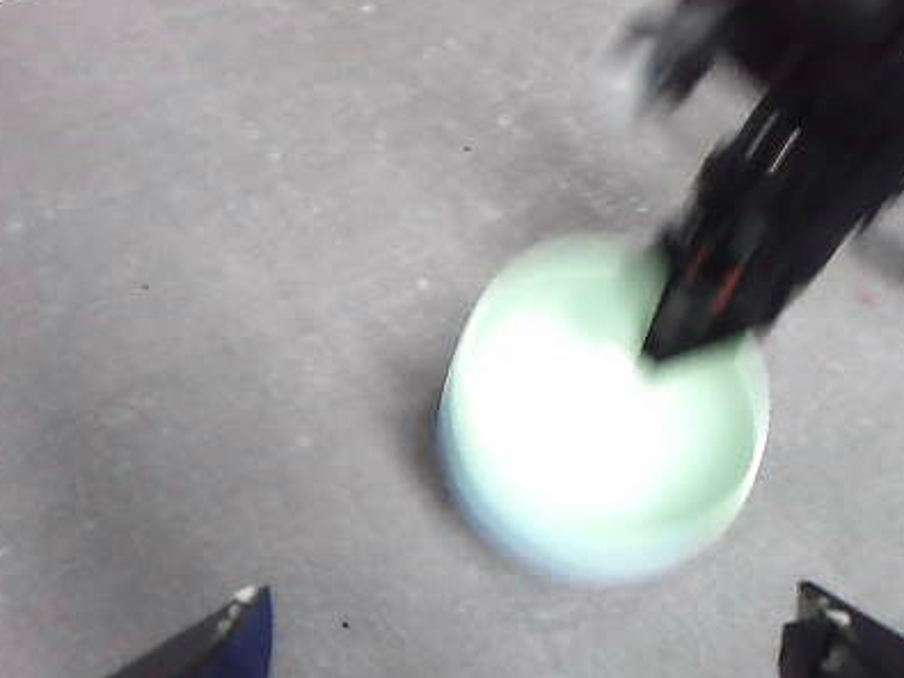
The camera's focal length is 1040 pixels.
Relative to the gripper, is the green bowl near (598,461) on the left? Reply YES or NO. NO
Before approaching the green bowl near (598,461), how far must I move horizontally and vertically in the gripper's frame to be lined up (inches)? Right: 1.2 inches / down: 4.3 inches
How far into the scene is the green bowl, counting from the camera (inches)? Roughly 18.0 inches
